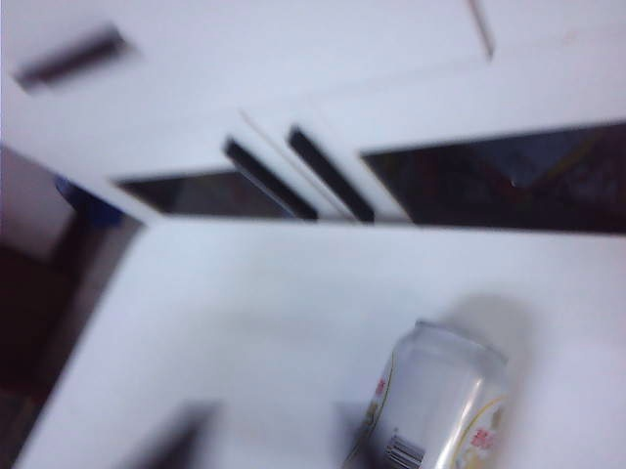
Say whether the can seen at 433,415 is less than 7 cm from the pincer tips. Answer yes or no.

no

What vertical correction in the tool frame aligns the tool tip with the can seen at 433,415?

11.2 cm down

